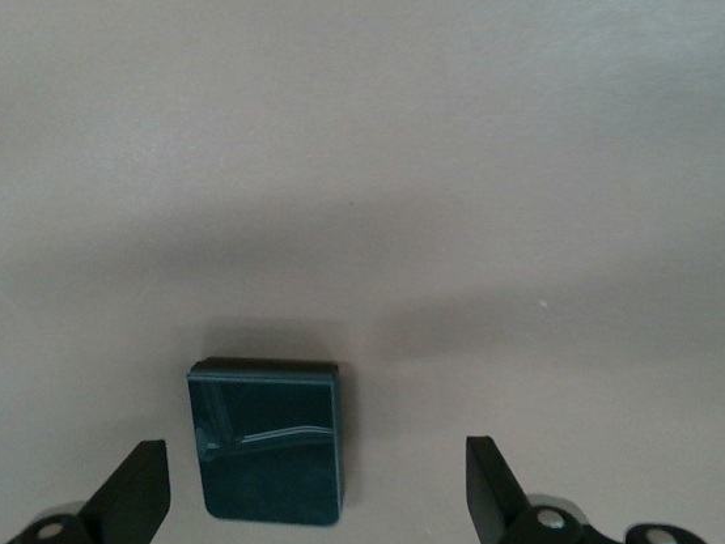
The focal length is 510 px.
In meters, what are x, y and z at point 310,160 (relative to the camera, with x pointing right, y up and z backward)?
(-0.023, 0.049, -0.219)

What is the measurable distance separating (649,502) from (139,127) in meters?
0.294

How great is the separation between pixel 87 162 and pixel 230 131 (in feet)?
0.238

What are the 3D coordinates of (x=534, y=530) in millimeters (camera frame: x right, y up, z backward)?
(34, -52, -102)

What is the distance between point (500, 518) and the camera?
11.6 centimetres

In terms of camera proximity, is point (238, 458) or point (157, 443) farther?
point (238, 458)

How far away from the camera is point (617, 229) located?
8.30 inches

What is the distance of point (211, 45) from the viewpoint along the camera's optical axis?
0.211 m

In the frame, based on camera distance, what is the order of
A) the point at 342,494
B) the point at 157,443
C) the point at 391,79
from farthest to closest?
1. the point at 342,494
2. the point at 391,79
3. the point at 157,443

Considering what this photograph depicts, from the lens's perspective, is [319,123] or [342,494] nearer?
[319,123]

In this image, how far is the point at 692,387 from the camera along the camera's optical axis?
0.736ft

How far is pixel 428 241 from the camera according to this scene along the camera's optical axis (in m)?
0.222

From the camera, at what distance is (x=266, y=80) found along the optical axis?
0.212m

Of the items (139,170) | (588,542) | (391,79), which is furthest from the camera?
(139,170)

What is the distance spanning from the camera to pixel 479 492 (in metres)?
0.134

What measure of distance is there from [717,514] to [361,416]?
0.170m

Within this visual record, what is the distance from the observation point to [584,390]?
0.757 ft

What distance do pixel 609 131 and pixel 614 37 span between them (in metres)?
0.035

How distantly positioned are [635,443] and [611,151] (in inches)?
5.26

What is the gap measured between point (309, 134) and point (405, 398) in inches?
5.12

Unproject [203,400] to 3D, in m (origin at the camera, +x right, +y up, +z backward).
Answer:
(-0.075, -0.060, -0.236)

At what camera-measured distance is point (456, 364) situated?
23.5 centimetres

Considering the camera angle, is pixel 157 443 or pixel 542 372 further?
pixel 542 372
